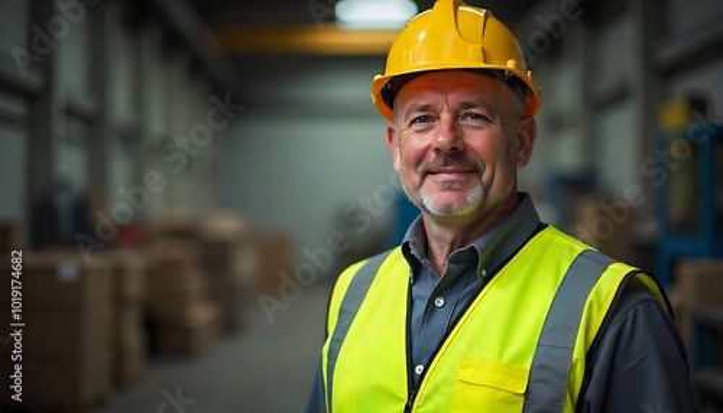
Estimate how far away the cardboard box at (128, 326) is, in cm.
593.0
